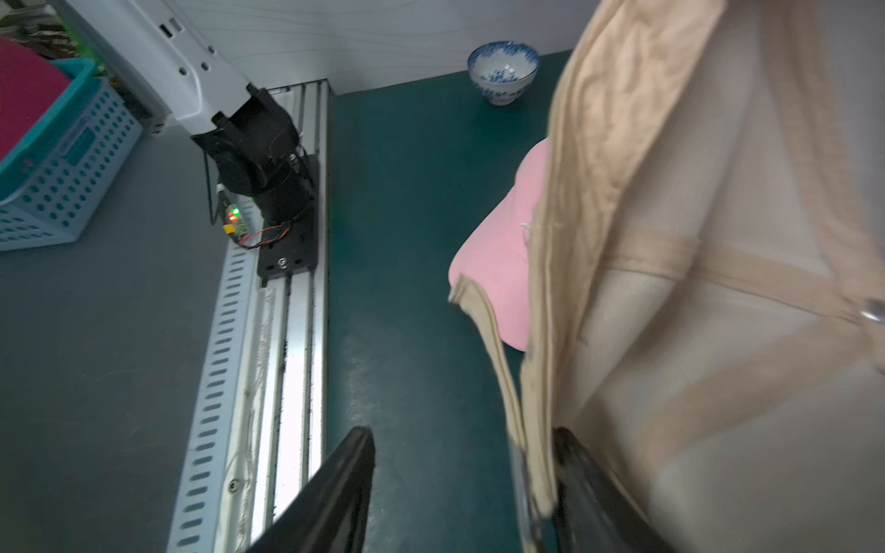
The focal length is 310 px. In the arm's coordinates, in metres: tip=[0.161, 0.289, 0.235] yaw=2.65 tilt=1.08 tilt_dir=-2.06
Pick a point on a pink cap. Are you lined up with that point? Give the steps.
Pink cap: at (493, 254)
Going straight down, the gripper lands at: (455, 484)
Gap right in the image ≈ 0.047 m
Gap up in the image ≈ 0.221 m
Image right, in the arm's axes = (cos(yaw), sin(yaw)) = (cos(2.65), sin(2.65)) = (-0.882, 0.472)
Image up, in the arm's axes = (-sin(yaw), cos(yaw)) = (-0.472, -0.882)
Move = gap right * image right + gap up * image up = 0.047 * (-0.882, 0.472) + 0.221 * (-0.472, -0.882) = (-0.146, -0.173) m
New position = tip + move = (0.161, 0.289) + (-0.146, -0.173) = (0.015, 0.116) m
Length of the move = sqrt((-0.146)^2 + (-0.173)^2) = 0.226 m
Lined up (within 0.02 m)? 0.226 >= 0.02, so no
